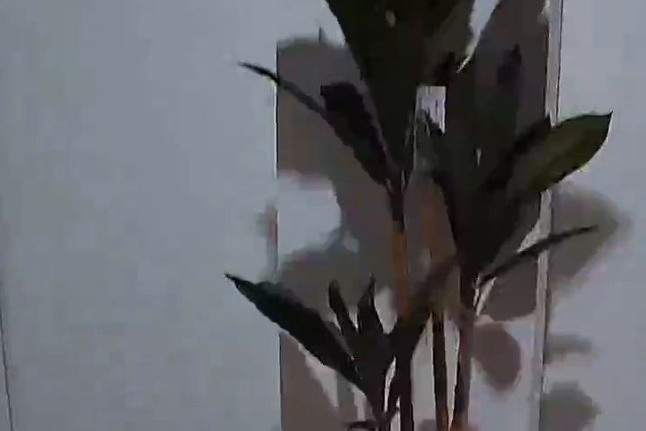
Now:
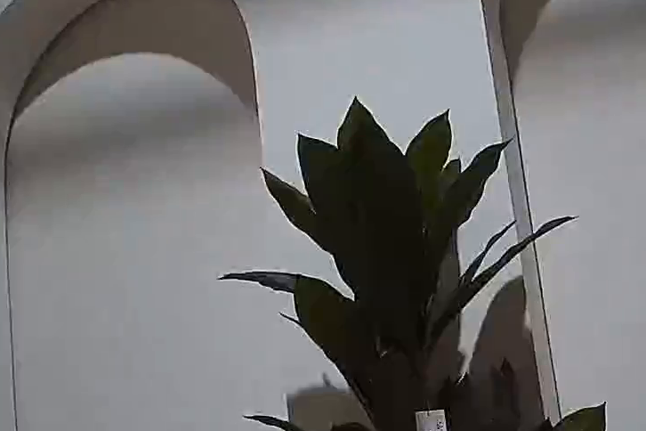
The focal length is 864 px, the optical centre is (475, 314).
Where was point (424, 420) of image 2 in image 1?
[423, 97]
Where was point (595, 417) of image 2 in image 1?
[598, 125]
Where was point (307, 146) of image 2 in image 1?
out of view
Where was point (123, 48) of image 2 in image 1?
out of view
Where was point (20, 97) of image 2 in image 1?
out of view
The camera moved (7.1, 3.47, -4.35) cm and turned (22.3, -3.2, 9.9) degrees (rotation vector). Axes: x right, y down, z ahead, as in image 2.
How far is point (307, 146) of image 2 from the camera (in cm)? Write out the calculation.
Match in image 1: out of view, so can't triangulate
Depth by eye ≈ 130.4 cm
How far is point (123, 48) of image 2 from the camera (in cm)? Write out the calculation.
Match in image 1: out of view, so can't triangulate
Depth by eye ≈ 204.7 cm
